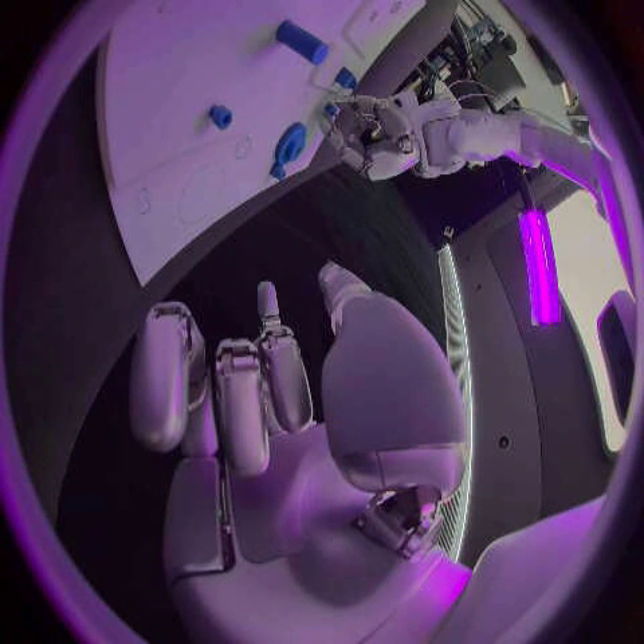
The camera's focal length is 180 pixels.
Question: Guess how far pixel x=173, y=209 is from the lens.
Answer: Roughly 5.0 inches

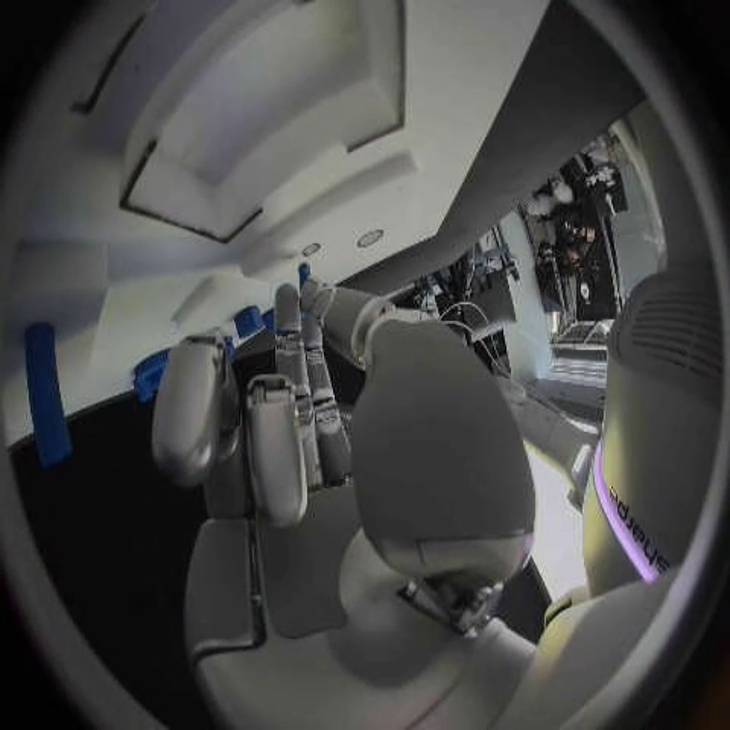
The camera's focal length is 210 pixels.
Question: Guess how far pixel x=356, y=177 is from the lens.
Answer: Roughly 3.4 inches

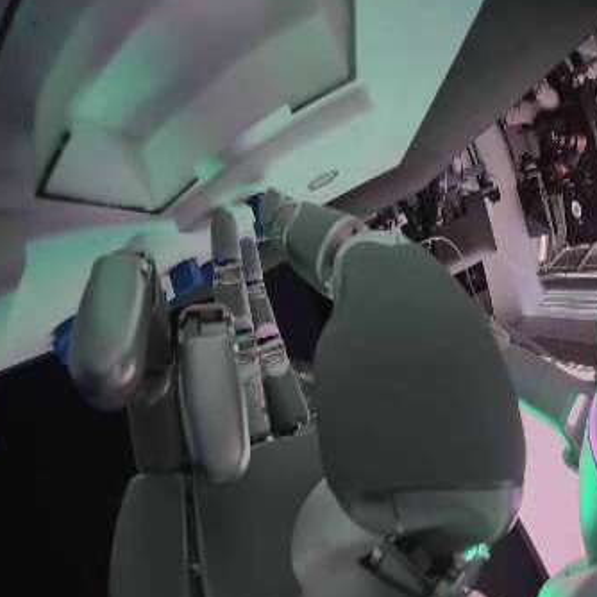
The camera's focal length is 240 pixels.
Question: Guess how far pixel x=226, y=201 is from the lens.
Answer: Roughly 4.7 inches

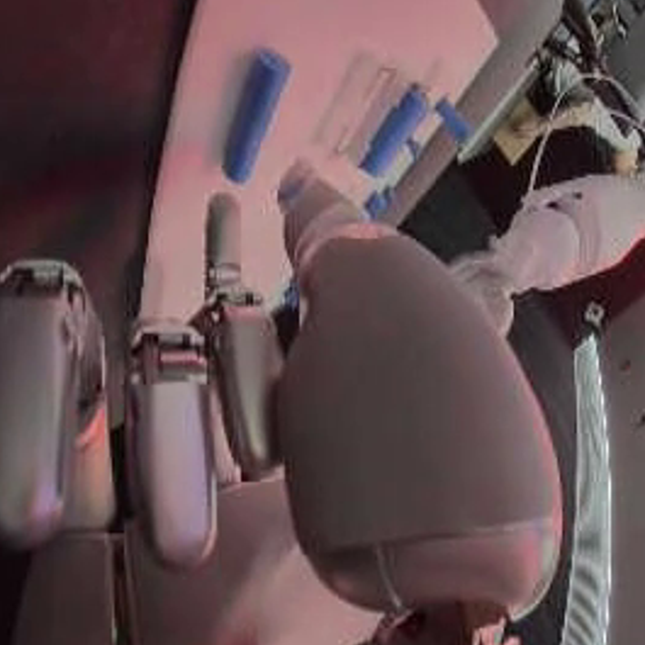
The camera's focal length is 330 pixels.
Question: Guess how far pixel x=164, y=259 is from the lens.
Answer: Roughly 6.5 inches

